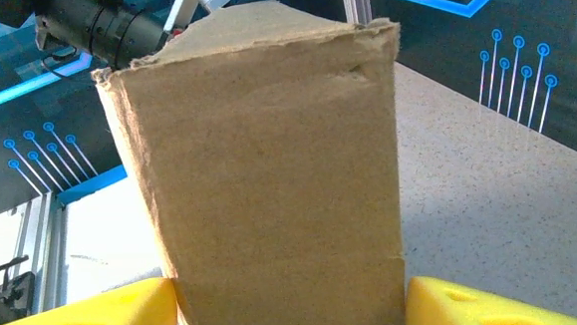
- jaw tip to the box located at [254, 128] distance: 4 centimeters
